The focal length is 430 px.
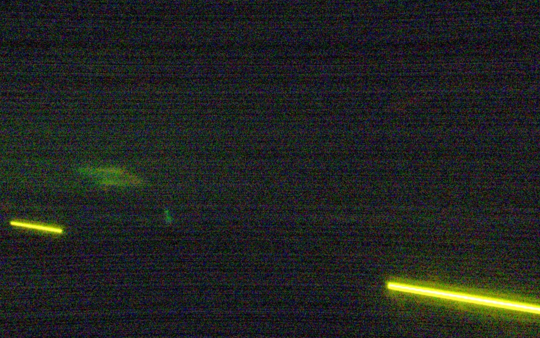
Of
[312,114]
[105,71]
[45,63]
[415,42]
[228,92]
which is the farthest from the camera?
[45,63]

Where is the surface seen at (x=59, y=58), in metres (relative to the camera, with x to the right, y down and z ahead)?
(-1.52, -0.76, 2.96)

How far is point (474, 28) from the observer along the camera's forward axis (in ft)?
6.15

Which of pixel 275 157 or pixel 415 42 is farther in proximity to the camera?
pixel 275 157

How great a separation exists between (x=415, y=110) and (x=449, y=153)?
22 cm

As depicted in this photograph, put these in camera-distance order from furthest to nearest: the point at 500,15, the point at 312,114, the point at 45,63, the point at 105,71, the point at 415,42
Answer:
the point at 45,63 > the point at 105,71 > the point at 312,114 > the point at 415,42 > the point at 500,15

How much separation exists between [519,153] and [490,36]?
468 mm

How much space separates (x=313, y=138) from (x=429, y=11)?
29.2 inches

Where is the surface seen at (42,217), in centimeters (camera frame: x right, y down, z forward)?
(-168, 35, 308)

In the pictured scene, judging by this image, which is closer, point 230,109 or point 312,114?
point 312,114

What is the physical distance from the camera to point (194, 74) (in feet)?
8.15

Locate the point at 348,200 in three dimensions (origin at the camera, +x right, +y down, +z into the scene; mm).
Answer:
(360, 138, 2095)

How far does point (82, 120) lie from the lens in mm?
2889

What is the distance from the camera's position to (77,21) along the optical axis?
2.89 m

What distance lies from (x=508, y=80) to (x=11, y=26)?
3359 millimetres

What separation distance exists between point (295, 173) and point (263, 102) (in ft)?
1.32

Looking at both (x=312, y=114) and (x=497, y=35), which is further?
(x=312, y=114)

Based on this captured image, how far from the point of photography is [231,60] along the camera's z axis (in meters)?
2.37

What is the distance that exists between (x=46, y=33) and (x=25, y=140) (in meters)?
0.81

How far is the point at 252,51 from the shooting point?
2278mm

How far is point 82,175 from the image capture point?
2917 millimetres

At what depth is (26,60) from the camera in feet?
10.2

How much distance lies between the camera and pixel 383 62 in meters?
2.03
